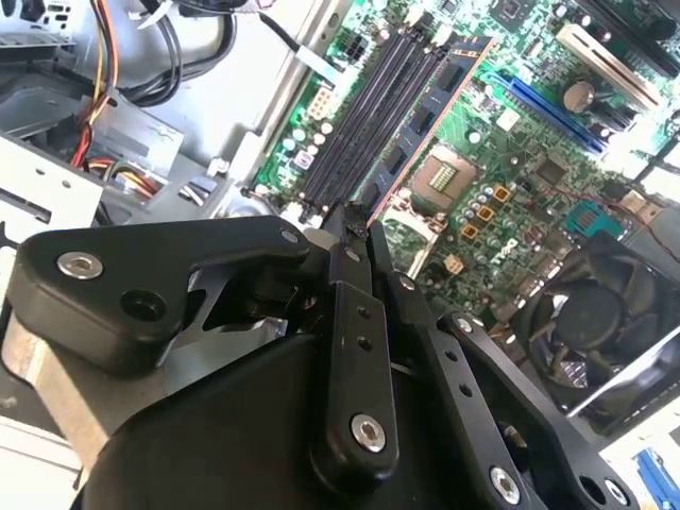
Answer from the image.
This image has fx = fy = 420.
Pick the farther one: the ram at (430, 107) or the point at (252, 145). I'd go with the point at (252, 145).
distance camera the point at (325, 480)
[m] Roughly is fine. The point at (325, 480) sits about 0.06 m away.
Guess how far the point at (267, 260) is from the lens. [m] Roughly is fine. Somewhere near 0.10 m.
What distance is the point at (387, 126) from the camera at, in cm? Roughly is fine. Estimated at 29 cm.
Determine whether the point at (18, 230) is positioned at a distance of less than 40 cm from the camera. yep
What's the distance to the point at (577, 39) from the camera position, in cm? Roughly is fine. I'd say 26 cm.
